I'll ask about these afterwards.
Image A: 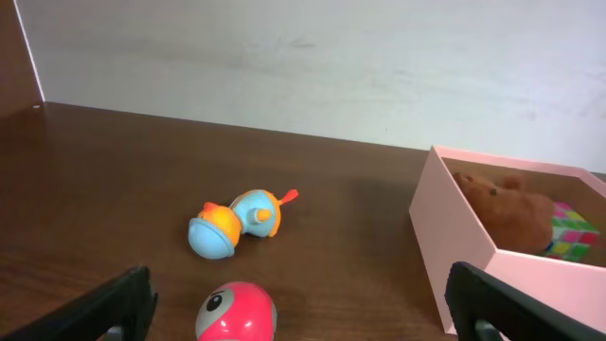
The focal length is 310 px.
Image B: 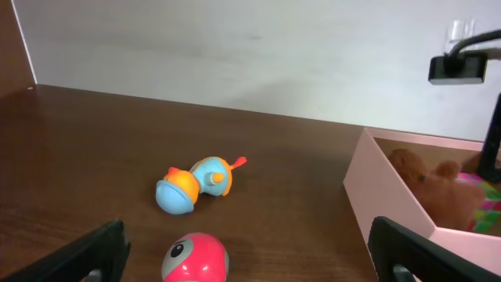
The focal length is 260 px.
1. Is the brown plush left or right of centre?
right
